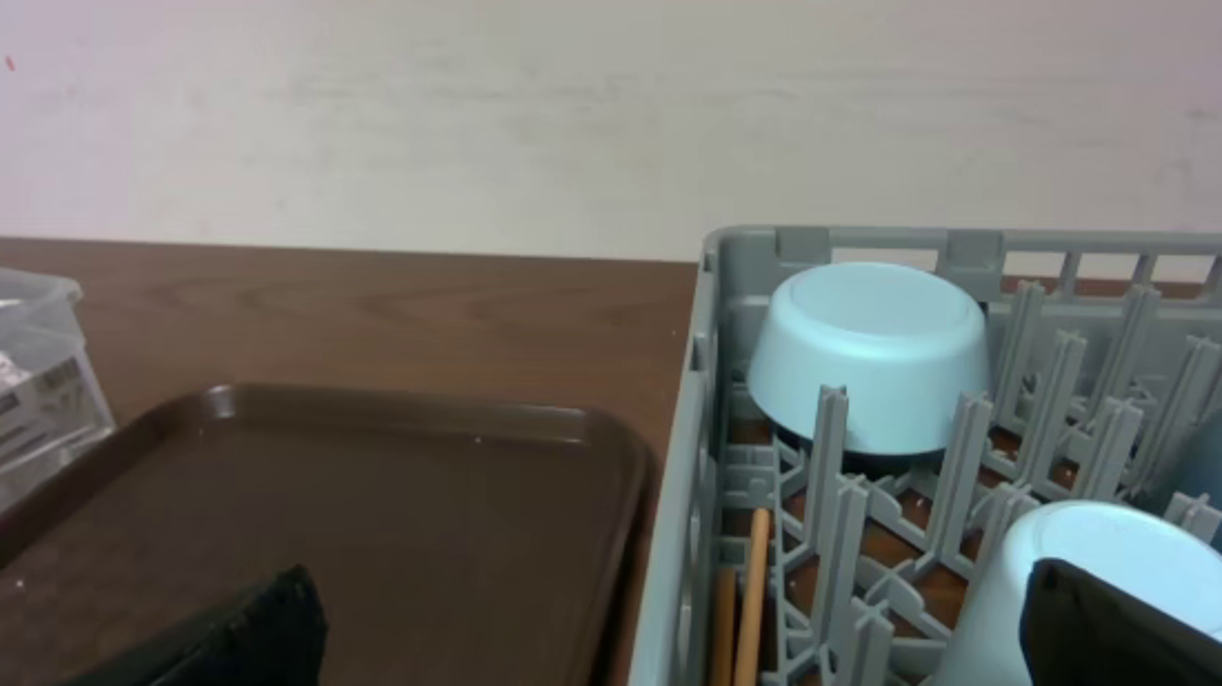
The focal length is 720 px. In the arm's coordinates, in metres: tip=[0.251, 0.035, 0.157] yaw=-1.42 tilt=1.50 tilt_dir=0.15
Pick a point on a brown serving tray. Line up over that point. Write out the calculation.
Brown serving tray: at (447, 505)
Spot straight below the gripper: below the image
Gap right in the image ~ -0.115 m
Gap up in the image ~ 0.217 m
Image right, in the arm's axes = (cos(yaw), sin(yaw)) = (cos(-1.42), sin(-1.42)) = (0.150, -0.989)
Image up, in the arm's axes = (-sin(yaw), cos(yaw)) = (0.989, 0.150)
Move = gap right * image right + gap up * image up = -0.115 * (0.150, -0.989) + 0.217 * (0.989, 0.150) = (0.197, 0.146) m
Goal = tip + move = (0.251, 0.035) + (0.197, 0.146) = (0.448, 0.181) m
Length of the move = sqrt(0.197**2 + 0.146**2) = 0.245 m
Lined up already (within 0.02 m)? 0.245 >= 0.02, so no
